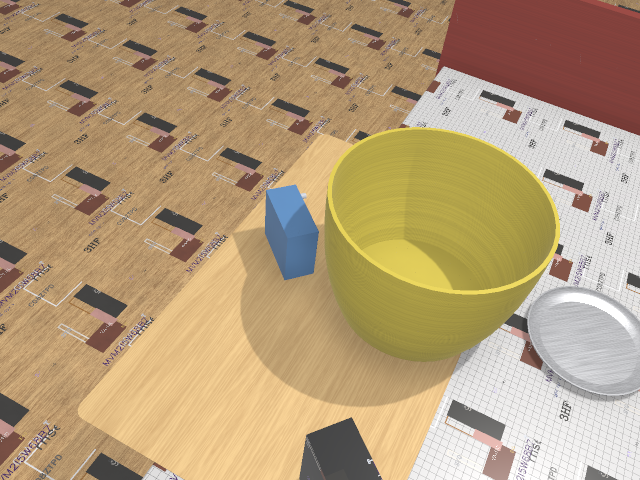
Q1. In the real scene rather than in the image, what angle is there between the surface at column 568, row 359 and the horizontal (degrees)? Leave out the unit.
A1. 0

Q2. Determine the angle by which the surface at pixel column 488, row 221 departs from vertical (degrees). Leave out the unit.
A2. 10

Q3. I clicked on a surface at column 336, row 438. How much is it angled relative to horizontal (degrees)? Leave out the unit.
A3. 0

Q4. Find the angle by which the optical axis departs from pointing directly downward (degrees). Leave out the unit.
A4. 42

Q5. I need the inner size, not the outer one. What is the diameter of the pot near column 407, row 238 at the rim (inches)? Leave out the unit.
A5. 9.6

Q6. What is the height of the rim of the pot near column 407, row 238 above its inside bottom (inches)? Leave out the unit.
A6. 6.7

